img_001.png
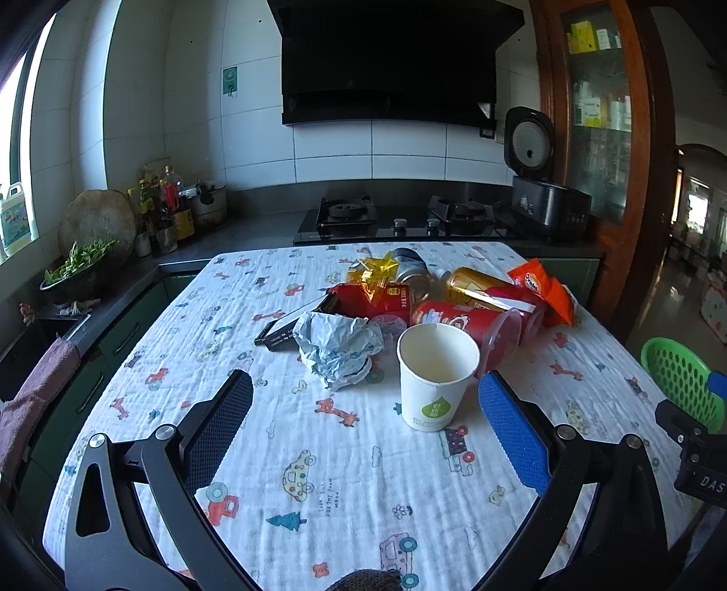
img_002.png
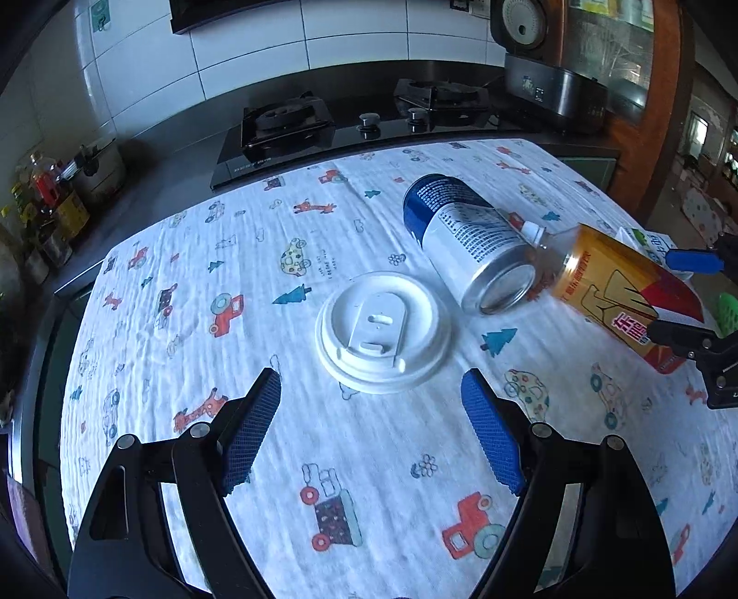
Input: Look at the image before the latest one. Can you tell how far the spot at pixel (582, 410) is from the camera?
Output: 22.4 centimetres
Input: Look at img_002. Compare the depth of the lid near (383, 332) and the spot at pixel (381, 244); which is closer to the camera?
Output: the lid near (383, 332)
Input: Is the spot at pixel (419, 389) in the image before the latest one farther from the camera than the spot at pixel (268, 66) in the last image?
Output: nope
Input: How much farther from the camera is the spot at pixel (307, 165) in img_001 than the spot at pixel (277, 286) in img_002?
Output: 84.4 centimetres
